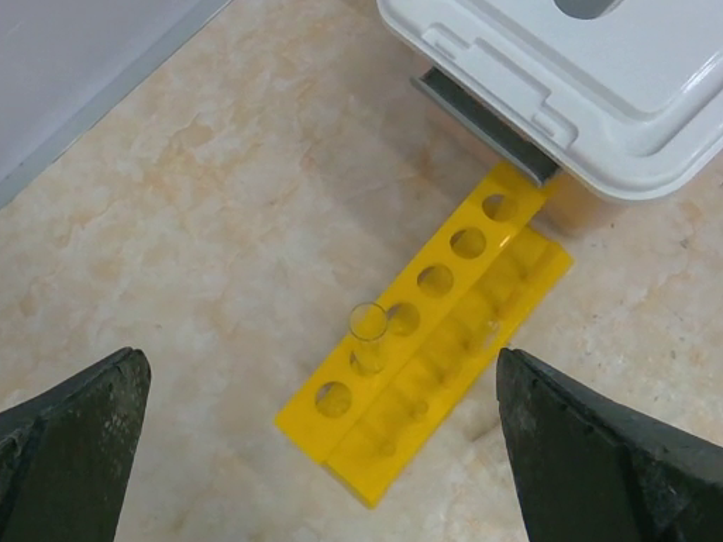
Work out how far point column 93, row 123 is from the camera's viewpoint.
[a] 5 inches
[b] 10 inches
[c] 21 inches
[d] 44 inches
c
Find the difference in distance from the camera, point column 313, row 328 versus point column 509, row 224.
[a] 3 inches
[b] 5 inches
a
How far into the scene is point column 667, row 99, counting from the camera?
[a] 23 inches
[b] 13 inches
b
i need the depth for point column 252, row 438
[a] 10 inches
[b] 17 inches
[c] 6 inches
b
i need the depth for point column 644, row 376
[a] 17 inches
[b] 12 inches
a
